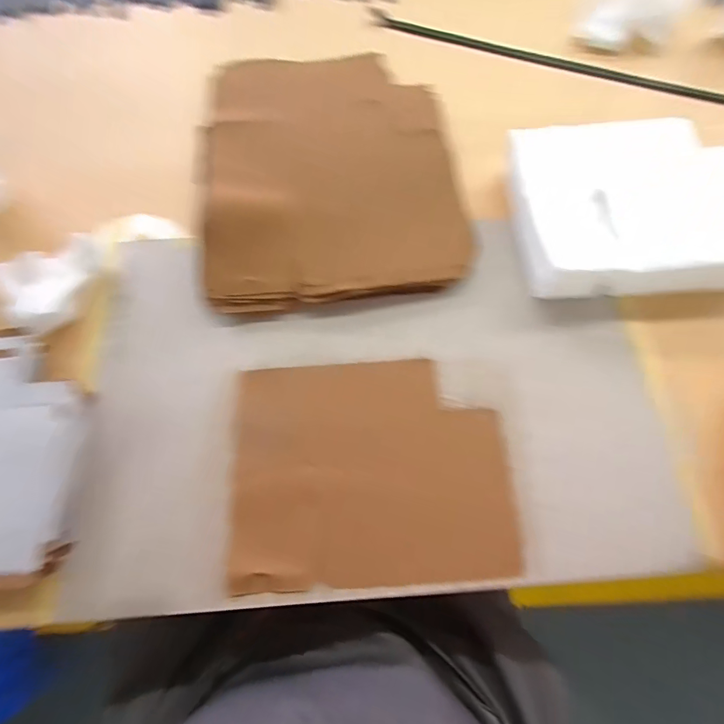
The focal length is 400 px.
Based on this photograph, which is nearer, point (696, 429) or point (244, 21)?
point (696, 429)

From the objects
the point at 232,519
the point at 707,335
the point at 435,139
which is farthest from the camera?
the point at 435,139

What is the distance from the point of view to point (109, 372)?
1.239ft

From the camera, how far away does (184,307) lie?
402 millimetres

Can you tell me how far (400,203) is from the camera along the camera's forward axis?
428 mm

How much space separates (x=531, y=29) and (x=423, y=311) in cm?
44.2

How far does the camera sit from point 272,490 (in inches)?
13.95

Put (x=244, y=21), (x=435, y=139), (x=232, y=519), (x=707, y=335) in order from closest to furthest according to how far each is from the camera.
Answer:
(x=232, y=519)
(x=707, y=335)
(x=435, y=139)
(x=244, y=21)

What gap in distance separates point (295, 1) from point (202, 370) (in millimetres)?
539

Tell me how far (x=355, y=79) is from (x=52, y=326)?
422 mm

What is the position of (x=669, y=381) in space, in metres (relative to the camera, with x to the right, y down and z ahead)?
(0.297, 0.018, 0.384)

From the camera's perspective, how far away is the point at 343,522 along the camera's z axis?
1.170 feet

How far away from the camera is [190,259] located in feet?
1.360

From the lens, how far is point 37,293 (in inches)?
15.16

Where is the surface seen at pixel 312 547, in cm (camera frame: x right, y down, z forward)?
(-4.3, 16.1, 34.7)

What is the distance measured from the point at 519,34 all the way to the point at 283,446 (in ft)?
2.011

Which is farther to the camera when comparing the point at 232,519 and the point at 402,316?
the point at 402,316

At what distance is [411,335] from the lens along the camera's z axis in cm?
40.5

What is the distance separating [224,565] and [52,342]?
0.266m

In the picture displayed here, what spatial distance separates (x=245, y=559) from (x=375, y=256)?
1.017 feet

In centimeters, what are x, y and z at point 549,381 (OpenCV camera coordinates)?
(18.9, 1.9, 40.3)

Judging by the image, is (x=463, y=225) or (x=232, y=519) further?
(x=463, y=225)

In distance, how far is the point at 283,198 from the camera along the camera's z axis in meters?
0.409
